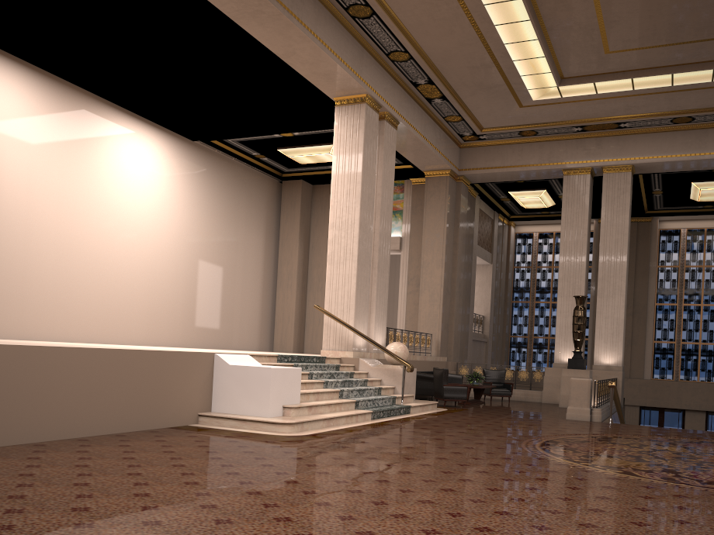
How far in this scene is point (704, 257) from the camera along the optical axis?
2383 centimetres

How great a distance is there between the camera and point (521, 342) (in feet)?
85.4

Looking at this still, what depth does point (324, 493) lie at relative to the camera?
495cm

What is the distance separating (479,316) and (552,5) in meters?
12.6

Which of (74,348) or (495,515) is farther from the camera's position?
(74,348)

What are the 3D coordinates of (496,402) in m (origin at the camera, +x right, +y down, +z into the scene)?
(3.53, 3.42, 17.03)

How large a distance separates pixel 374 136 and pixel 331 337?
4351 millimetres

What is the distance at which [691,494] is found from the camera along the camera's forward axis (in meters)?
5.69

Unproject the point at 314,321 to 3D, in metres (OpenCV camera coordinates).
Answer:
(-1.34, 1.71, 21.58)

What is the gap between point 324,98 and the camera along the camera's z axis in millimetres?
14812

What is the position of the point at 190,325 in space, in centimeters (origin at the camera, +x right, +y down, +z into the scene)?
(-439, 152, 1797)

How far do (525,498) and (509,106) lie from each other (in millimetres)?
13656

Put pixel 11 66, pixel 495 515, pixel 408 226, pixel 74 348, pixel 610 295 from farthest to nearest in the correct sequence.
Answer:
pixel 408 226 > pixel 610 295 > pixel 11 66 > pixel 74 348 > pixel 495 515

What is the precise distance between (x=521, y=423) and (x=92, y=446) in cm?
742

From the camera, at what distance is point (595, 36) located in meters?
13.8

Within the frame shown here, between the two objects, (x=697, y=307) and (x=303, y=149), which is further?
(x=697, y=307)

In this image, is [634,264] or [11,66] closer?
[11,66]

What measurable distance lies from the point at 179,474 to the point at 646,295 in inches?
857

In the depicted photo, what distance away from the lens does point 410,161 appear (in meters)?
19.0

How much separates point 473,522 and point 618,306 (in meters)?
14.9

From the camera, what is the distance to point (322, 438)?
817cm

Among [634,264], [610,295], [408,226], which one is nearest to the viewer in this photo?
[610,295]

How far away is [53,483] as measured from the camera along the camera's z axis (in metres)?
4.81
